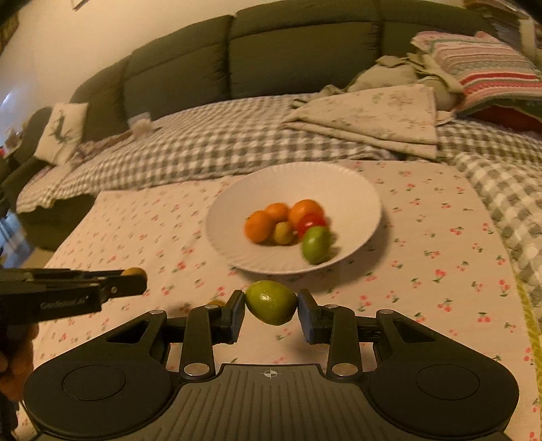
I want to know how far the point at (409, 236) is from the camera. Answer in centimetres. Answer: 27.0 cm
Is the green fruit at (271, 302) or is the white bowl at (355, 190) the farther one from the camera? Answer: the white bowl
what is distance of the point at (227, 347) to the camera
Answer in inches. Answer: 8.6 in
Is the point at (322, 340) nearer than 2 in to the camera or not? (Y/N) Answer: N
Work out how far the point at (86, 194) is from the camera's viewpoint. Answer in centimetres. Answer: 59.8 cm
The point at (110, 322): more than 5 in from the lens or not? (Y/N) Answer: Y
